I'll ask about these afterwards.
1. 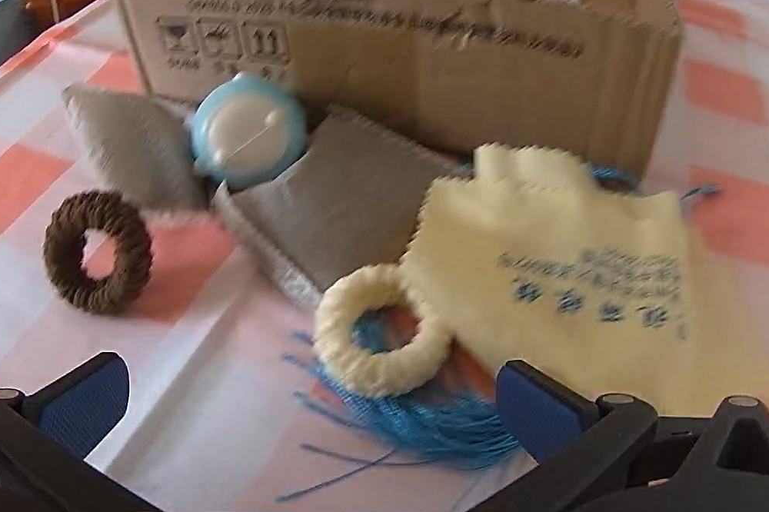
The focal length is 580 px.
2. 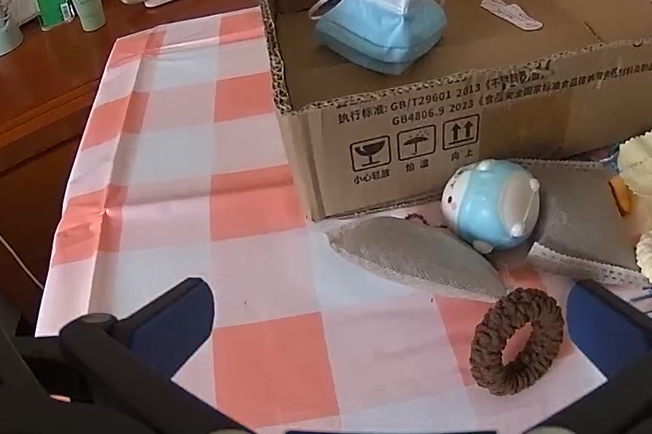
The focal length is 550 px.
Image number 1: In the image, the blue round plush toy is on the left.
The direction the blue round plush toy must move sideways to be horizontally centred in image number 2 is left.
